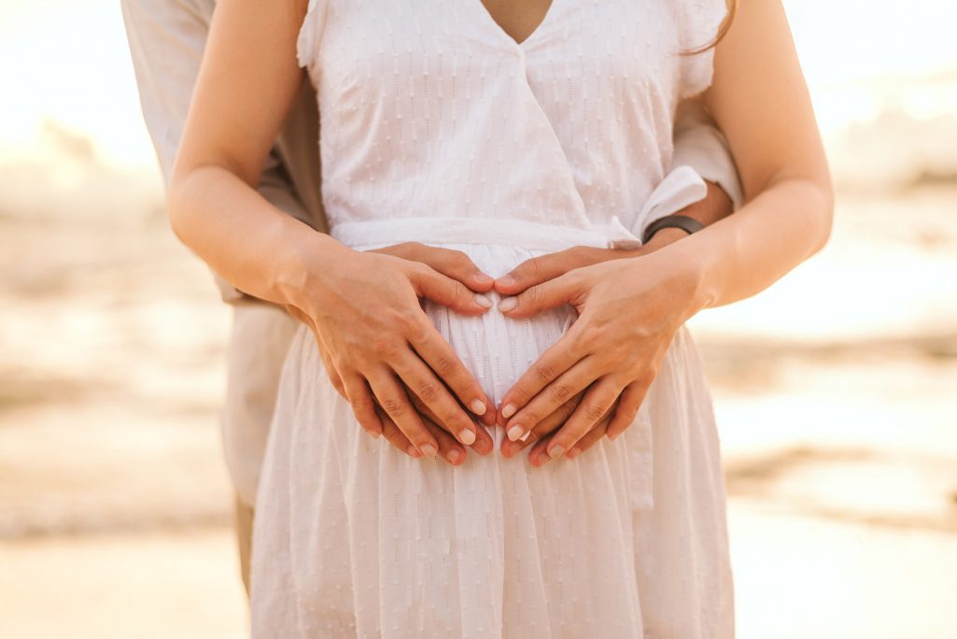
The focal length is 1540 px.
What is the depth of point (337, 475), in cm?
141.5
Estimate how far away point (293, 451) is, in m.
1.464
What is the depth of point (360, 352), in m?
1.322
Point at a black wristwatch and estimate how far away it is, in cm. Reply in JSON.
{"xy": [672, 223], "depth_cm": 145.6}
